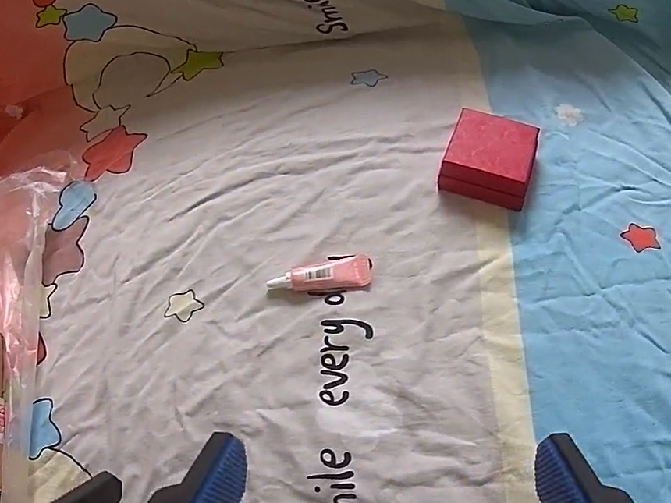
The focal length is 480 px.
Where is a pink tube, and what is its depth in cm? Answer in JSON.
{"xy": [341, 274], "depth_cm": 34.5}
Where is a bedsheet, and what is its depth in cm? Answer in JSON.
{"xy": [254, 7], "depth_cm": 40.6}
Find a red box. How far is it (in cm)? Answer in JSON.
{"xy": [488, 155], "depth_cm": 34.9}
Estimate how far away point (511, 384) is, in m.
0.313
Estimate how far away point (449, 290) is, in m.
0.344
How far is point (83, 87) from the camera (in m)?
0.476
